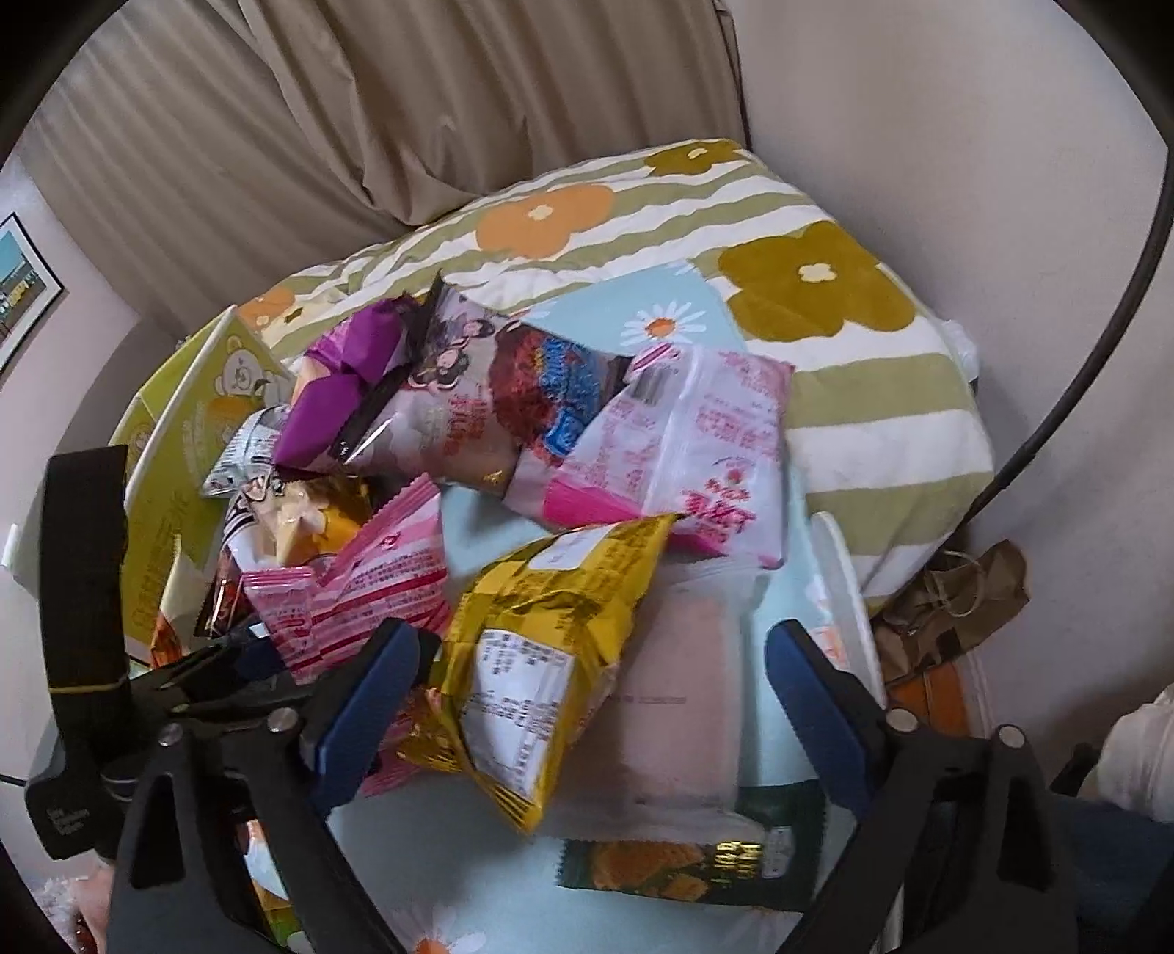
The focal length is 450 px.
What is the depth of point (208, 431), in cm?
24.8
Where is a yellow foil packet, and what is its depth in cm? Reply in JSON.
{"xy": [536, 637], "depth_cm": 11.5}
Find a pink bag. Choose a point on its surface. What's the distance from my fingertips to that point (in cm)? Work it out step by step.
Where the fingertips would meet: at (590, 623), depth ≈ 12.9 cm
Pink bag: at (690, 442), depth ≈ 17.0 cm
Forward = object depth − fingertip depth = 17.0 − 12.9 = 4.1 cm
Right of the fingertips ≈ 3.9 cm
Down from the fingertips ≈ -5.9 cm
Straight-line distance = √(forward² + right² + down²) = √(4.1² + 3.9² + (-5.9)²) = 8.2 cm
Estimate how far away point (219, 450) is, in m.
0.26
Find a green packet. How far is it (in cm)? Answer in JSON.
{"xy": [792, 823], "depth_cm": 11.0}
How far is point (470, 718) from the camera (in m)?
0.11
